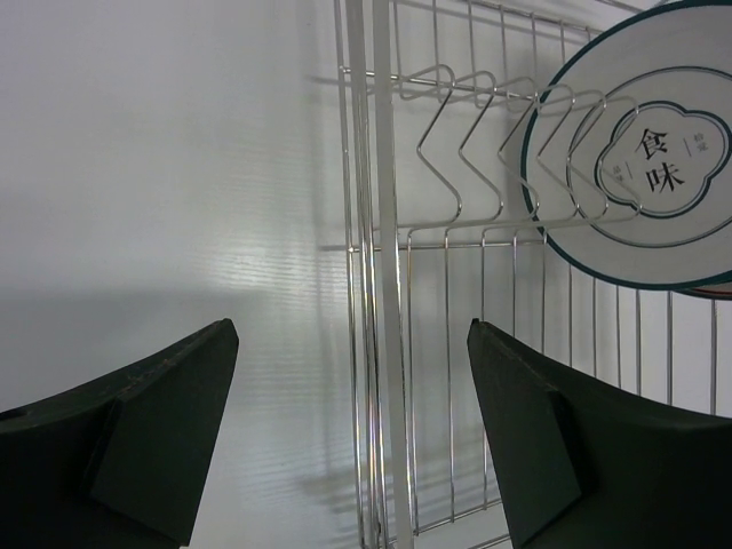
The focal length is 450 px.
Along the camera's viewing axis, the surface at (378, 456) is 31 centimetres out.
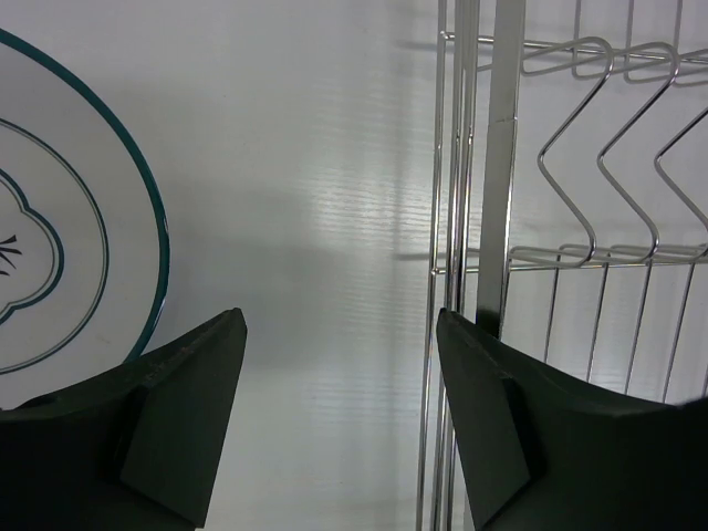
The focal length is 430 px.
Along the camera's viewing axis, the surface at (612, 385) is 29 centimetres out.
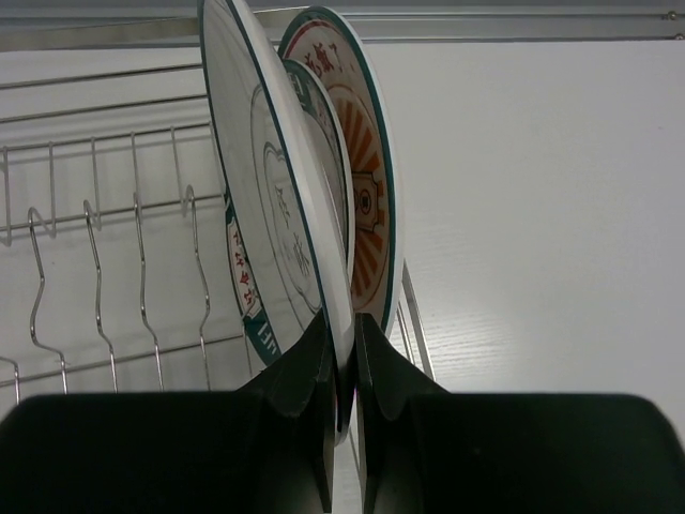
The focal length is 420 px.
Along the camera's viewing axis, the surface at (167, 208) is 34 centimetres out.
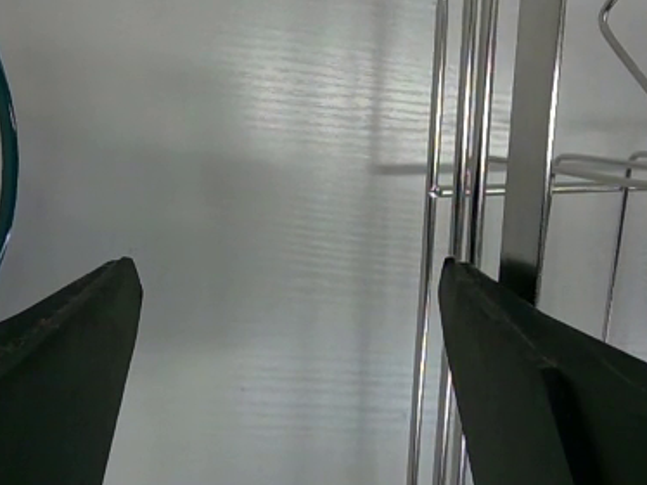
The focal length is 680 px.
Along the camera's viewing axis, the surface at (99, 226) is 22 centimetres out.
